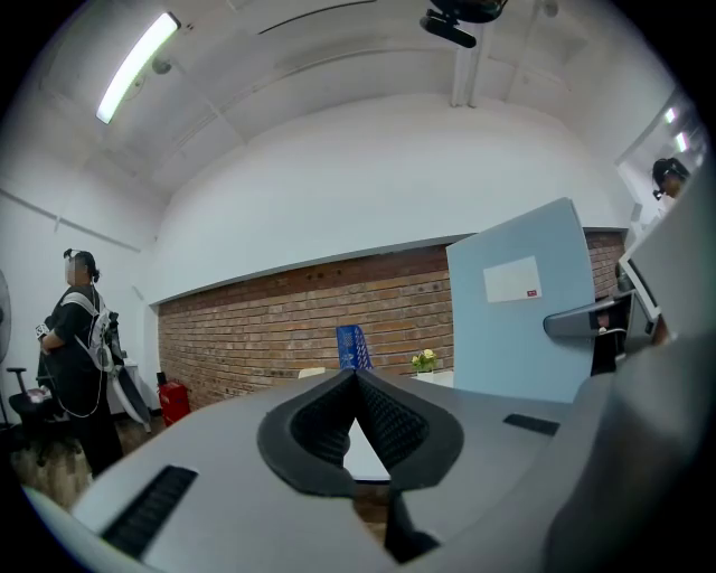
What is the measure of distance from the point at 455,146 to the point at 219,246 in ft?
6.087

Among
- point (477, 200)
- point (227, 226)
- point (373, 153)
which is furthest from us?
point (227, 226)

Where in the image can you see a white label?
(512, 279)

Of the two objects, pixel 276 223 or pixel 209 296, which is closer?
pixel 276 223

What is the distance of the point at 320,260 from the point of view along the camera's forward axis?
908 millimetres

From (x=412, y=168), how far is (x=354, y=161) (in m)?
0.379

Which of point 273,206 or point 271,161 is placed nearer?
point 273,206

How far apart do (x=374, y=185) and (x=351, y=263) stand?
0.484 metres

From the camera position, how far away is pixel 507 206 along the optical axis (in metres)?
0.732

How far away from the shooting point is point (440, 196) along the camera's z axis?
812mm

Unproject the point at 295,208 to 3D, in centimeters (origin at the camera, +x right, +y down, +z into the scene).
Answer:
(-38.5, -49.2, 96.7)

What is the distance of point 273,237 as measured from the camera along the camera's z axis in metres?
0.959

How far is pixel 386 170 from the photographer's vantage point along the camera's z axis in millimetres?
901

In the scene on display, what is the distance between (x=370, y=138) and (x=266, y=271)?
117.6 cm

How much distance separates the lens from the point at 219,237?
1080 millimetres

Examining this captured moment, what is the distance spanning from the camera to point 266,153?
117.4 cm

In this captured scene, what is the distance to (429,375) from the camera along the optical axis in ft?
2.097

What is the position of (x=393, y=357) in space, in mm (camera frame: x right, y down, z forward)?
(191, 377, 853)
